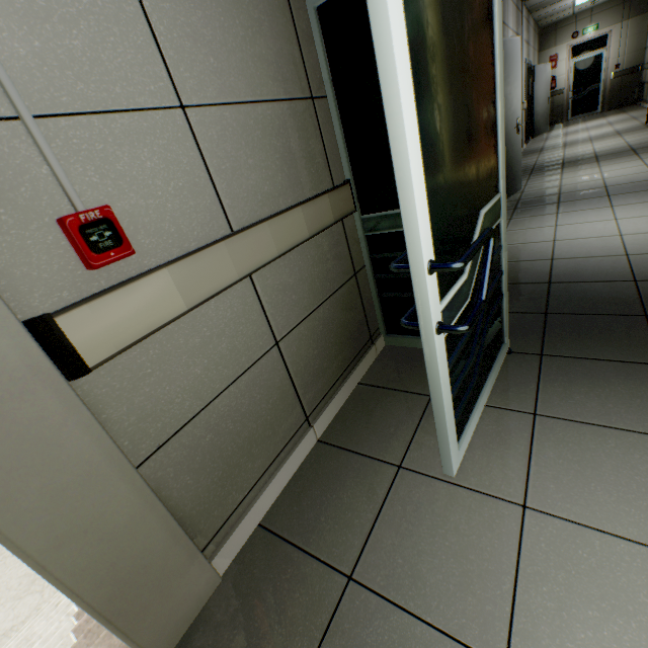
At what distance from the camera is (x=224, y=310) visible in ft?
4.23

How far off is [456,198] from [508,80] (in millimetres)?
4827

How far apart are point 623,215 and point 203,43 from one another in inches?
165

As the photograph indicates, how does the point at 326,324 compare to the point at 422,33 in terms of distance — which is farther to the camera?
the point at 326,324

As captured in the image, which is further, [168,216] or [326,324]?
[326,324]

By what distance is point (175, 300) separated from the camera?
1067 millimetres

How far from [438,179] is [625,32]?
1689cm

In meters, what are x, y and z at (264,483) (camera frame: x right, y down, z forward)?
(-0.28, 0.75, 1.52)

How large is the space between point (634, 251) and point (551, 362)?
1714mm

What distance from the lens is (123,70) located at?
959mm

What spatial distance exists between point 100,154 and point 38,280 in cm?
40

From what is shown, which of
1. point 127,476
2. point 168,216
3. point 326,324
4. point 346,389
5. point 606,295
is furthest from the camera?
point 606,295

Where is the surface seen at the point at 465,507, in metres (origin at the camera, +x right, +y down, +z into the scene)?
(0.56, 0.73, 1.29)

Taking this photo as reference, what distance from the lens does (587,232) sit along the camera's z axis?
3.24 metres

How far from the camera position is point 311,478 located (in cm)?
160

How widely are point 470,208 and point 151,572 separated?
1.74 metres

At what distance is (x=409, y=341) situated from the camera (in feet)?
7.62

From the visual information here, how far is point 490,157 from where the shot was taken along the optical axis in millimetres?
1438

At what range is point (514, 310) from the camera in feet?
7.85

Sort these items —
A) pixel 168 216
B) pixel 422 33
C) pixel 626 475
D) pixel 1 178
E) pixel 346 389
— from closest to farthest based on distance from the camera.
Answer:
pixel 1 178, pixel 422 33, pixel 168 216, pixel 626 475, pixel 346 389

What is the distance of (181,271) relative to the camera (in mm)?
1080

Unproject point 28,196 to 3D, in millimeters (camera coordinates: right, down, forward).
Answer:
(-732, -315, 804)

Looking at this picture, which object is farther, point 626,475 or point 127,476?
point 626,475
